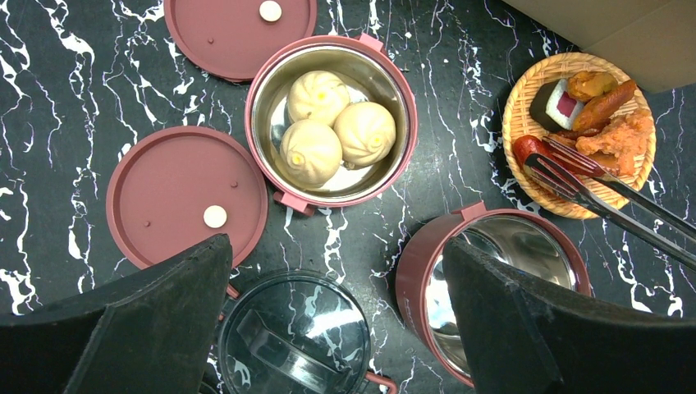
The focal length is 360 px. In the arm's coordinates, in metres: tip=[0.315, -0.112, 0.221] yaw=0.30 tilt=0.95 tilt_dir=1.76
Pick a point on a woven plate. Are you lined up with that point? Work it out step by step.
Woven plate: pixel (559, 66)
Spot straight below the gripper: (308, 231)
Error right in the image ≈ 0.265 m
Error up in the image ≈ 0.176 m
Image right, in the arm's axes = (cos(yaw), sin(yaw)) = (cos(0.30), sin(0.30)) = (0.955, 0.296)
Image up, in the arm's axes = (-sin(yaw), cos(yaw)) = (-0.296, 0.955)
Move = error right × image right + error up × image up = 0.265 × (0.955, 0.296) + 0.176 × (-0.296, 0.955) = (0.201, 0.247) m
Goal = tip + move = (0.315, -0.112) + (0.201, 0.247) = (0.516, 0.135) m
Distance to move = √(0.201² + 0.247²) = 0.318 m
Lined up (within 0.02 m)? 0.318 ≥ 0.02, so no
